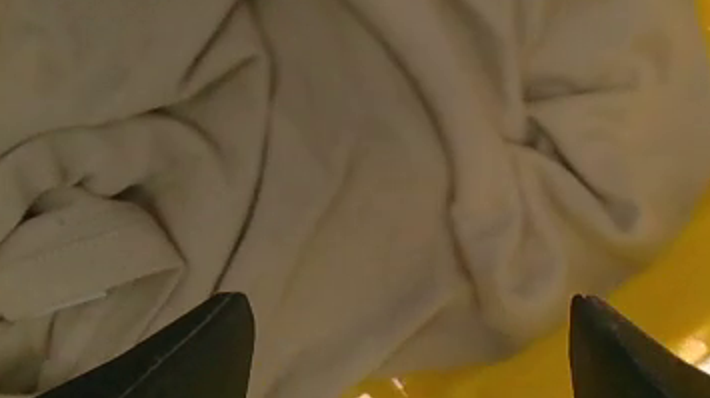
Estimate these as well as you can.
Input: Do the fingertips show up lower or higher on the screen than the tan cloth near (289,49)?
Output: lower
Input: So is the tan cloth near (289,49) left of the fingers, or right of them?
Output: left
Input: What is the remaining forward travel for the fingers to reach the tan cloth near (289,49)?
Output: 0.103 meters
